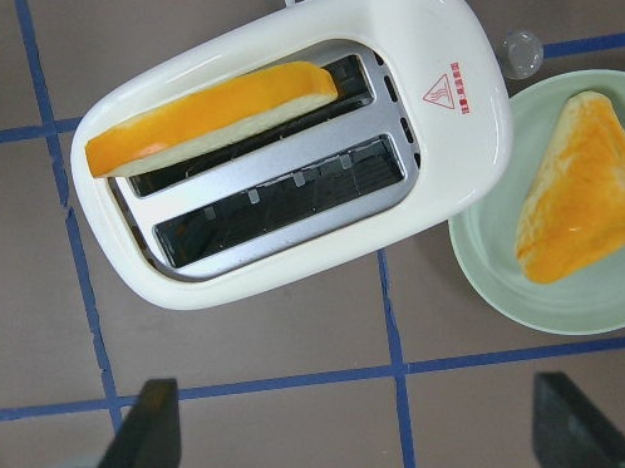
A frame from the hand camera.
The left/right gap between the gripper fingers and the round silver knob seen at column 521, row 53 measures 9.5 cm right.
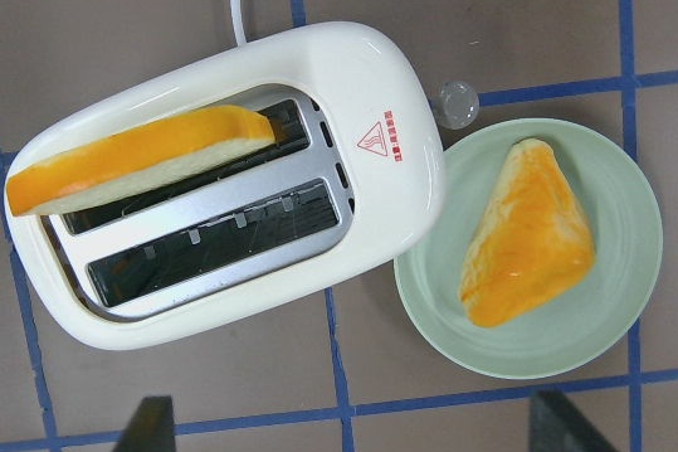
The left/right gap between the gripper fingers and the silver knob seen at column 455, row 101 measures 6.6 cm right.
